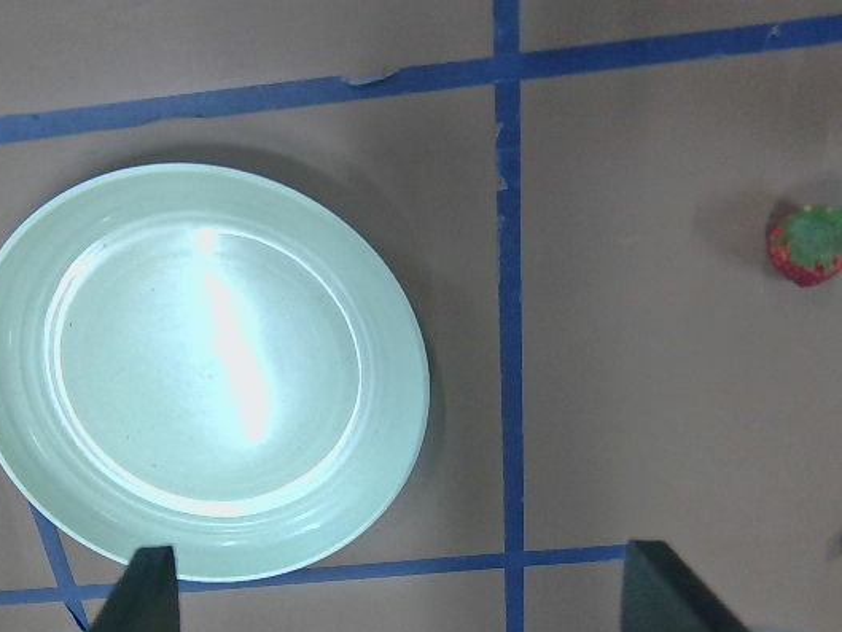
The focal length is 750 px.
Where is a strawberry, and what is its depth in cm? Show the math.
Pixel: (804, 239)
Edge pixels: (804, 207), (804, 285)
Size in the image = 285 - 207 = 78 px
Actual size: about 3.1 cm
Depth = focal length * actual size / size in the image = 750 * 3.1 / 78 = 29.8 cm
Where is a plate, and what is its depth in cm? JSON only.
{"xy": [199, 365], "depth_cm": 33.5}
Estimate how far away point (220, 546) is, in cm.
36.4
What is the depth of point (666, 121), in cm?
29.3
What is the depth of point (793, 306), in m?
0.32
